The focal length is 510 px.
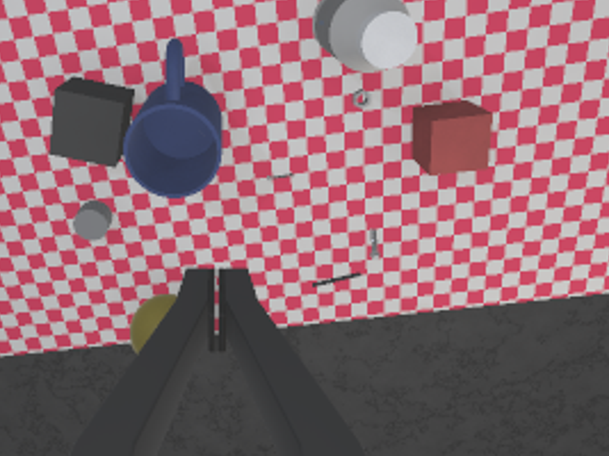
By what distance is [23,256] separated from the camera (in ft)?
1.443

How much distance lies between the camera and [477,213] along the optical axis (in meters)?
0.485

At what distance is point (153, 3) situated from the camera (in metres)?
0.364

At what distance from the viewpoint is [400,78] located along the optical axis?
0.419 metres

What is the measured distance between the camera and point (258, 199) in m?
0.448

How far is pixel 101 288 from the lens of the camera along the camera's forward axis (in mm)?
466

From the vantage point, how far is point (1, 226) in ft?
1.389

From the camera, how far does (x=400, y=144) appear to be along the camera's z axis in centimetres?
44.5
